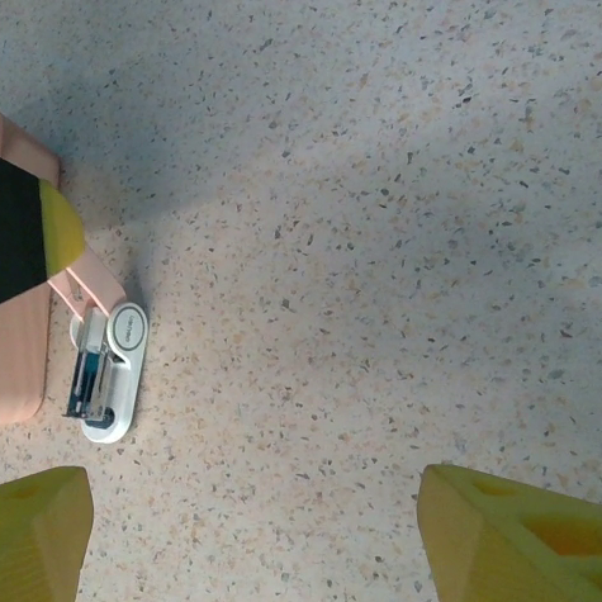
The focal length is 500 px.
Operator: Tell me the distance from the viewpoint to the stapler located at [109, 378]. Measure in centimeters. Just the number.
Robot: 23.1
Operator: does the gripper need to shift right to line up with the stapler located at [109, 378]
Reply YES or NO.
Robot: NO
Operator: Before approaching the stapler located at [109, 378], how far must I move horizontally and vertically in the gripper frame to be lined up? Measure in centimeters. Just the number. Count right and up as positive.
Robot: -6.6, -6.0
